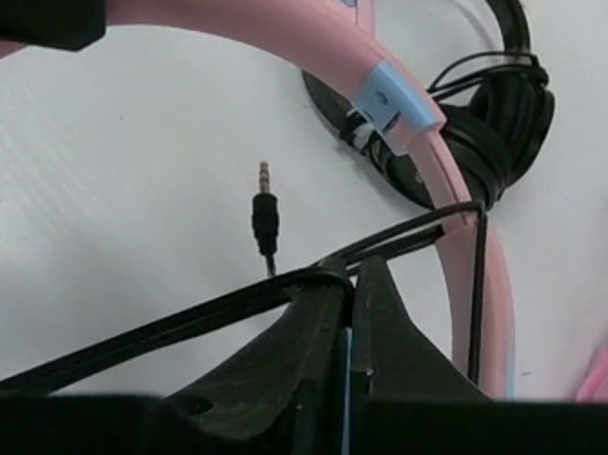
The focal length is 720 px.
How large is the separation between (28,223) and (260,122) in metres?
0.131

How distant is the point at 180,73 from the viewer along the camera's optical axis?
395 mm

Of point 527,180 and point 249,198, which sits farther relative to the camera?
point 527,180

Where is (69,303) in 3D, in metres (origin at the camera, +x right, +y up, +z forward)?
(-0.106, -0.034, 0.343)

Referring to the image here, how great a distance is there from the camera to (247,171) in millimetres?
391

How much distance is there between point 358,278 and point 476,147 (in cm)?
25.2

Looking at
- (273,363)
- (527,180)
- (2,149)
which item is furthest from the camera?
(527,180)

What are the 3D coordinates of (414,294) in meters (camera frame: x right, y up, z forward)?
(0.063, -0.038, 0.404)

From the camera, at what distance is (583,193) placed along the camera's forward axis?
18.50 inches

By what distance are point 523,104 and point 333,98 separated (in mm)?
107

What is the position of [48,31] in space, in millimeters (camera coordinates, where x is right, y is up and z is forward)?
(-64, 49, 182)

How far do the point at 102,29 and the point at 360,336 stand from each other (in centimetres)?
13.3

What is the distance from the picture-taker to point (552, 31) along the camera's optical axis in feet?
1.658

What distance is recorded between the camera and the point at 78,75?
1.230ft

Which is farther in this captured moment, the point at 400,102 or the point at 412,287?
the point at 412,287

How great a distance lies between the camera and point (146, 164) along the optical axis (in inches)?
14.71

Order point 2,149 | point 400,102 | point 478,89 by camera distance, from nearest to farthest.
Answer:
point 400,102, point 2,149, point 478,89

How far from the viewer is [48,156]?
35.8 centimetres

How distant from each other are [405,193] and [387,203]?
0.041 feet

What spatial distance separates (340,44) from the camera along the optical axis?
186mm

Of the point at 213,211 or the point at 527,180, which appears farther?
the point at 527,180

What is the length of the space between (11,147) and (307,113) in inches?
6.14

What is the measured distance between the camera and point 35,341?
1.094 feet
